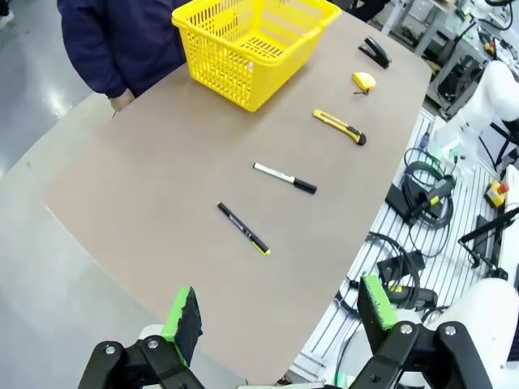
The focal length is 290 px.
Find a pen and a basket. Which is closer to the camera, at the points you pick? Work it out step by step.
Pen: at (244, 229), depth: about 53.2 cm
Basket: at (253, 42), depth: about 76.7 cm
Compare the depths: 53.2 < 76.7
Closer to the camera: pen
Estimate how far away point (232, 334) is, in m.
0.454
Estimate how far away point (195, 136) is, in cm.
60.4
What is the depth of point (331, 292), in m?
0.511
